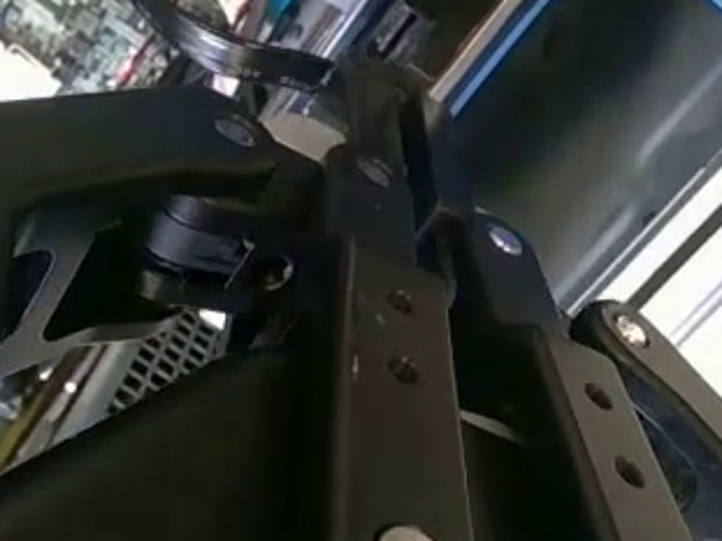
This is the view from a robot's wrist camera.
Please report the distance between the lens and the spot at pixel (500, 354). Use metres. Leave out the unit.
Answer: 0.106
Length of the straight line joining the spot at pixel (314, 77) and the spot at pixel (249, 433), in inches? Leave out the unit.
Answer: 3.1
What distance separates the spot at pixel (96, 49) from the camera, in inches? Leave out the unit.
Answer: 12.2
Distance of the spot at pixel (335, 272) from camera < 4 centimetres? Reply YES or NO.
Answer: NO
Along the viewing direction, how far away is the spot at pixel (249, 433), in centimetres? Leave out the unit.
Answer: 8.3
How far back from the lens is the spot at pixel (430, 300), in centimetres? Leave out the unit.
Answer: 9.8
